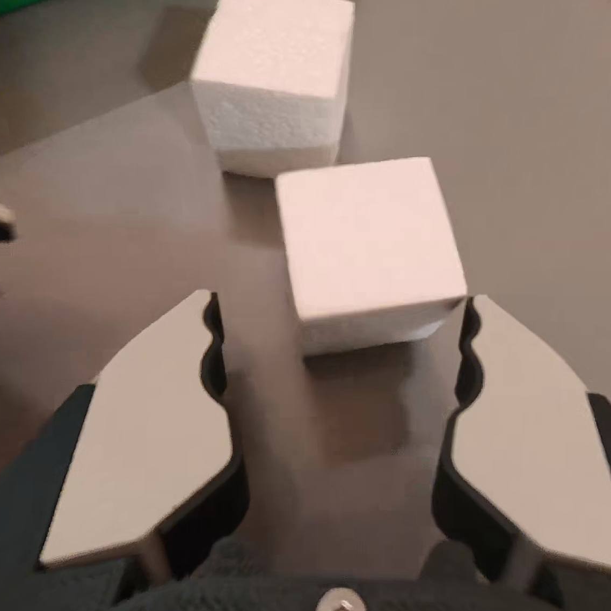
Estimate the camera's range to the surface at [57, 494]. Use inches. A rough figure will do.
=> Approximately 3 in
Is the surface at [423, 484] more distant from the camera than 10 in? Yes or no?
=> No
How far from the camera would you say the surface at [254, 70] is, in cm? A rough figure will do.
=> Approximately 15 cm
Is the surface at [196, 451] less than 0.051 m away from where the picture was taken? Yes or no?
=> No
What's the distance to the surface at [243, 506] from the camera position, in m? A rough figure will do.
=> Approximately 0.08 m
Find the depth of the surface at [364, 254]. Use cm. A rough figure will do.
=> Approximately 12 cm
